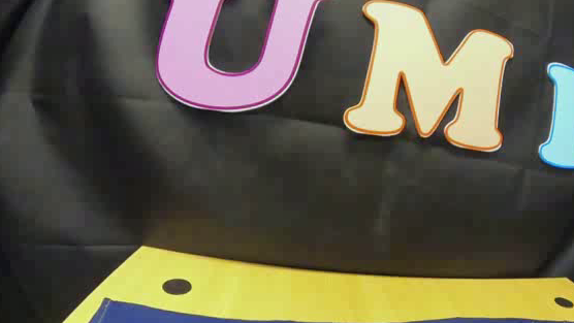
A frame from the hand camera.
Of the spot at (135, 313) and the wooden table at pixel (353, 295), the one nearer the lens is the spot at (135, 313).
In this image, the depth of the spot at (403, 47) is roughly 51.5 cm.
The scene depth at the spot at (508, 136) is 53.5 cm.
From the spot at (556, 42) to the wooden table at pixel (353, 295) it is 72.4 cm.
From the viewpoint of this photo, the spot at (412, 20) is 50.2 cm away.
From the spot at (349, 292) to the spot at (412, 20) it is 56.5 cm.
The direct distance between the spot at (508, 136) and the spot at (135, 313) works out to 74.2 cm.
